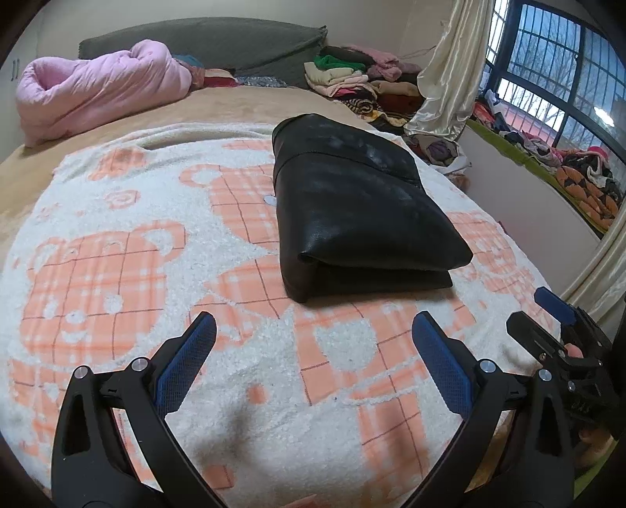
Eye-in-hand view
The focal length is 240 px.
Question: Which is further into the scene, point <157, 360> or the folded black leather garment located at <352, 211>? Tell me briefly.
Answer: That's the folded black leather garment located at <352, 211>.

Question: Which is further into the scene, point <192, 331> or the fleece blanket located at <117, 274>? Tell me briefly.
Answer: That's the fleece blanket located at <117, 274>.

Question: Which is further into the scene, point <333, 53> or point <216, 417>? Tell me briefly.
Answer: That's point <333, 53>.

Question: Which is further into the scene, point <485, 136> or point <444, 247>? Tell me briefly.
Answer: That's point <485, 136>.

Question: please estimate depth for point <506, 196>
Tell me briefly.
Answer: Around 127 centimetres.

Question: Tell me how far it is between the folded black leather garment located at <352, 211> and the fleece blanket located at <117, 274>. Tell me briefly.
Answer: Close to 25 centimetres.

